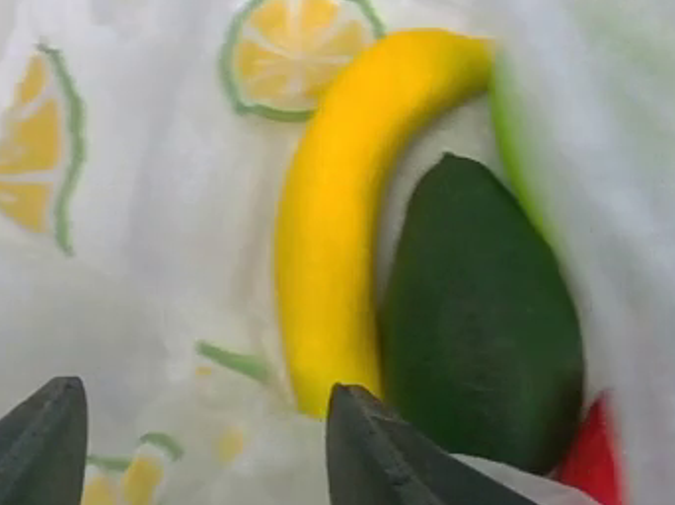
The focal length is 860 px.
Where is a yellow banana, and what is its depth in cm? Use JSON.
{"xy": [338, 217], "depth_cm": 27.6}
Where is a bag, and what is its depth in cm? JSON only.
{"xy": [654, 119], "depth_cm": 27.6}
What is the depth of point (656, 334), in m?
0.258
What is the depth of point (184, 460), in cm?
28.8
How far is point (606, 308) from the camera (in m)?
0.264
